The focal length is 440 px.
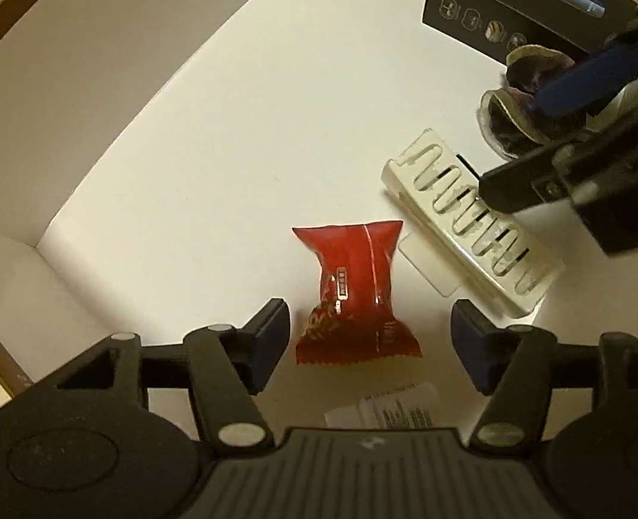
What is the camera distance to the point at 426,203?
169mm

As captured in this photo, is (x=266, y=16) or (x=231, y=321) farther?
(x=266, y=16)

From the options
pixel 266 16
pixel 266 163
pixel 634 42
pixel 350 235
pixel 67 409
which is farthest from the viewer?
pixel 266 16

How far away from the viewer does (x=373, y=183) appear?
0.22m

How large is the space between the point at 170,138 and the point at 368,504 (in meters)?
0.21

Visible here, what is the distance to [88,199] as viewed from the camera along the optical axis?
8.46 inches

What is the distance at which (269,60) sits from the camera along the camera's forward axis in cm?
23.2

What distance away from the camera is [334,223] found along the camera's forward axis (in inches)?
8.32

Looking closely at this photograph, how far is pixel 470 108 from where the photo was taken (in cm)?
22.4

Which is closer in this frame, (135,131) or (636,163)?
(636,163)

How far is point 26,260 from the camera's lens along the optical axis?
180 mm

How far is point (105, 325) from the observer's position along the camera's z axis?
200mm

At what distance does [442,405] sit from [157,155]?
189 millimetres

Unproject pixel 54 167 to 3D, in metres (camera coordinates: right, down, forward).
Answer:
(-0.135, -0.041, 0.191)

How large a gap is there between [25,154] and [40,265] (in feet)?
0.19

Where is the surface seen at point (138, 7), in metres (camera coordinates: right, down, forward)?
(-0.090, -0.115, 0.173)

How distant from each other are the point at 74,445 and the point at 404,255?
173mm

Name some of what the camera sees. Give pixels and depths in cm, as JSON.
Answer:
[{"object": "red packet", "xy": [354, 291], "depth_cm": 18.2}, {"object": "pill bottle", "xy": [393, 410], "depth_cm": 18.4}, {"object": "white tray", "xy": [470, 224], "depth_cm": 16.8}]
